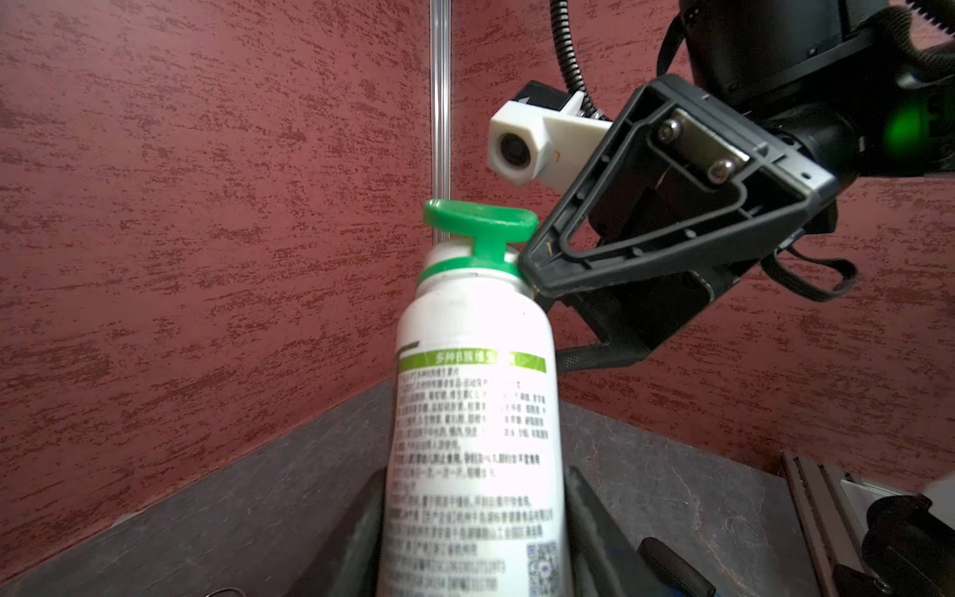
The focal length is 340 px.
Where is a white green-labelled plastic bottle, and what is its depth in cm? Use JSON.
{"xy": [475, 523], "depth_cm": 6.9}
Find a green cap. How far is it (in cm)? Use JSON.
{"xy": [495, 227], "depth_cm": 9.9}
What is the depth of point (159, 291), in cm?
43.1
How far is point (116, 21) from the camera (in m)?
0.36
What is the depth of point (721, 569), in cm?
38.1
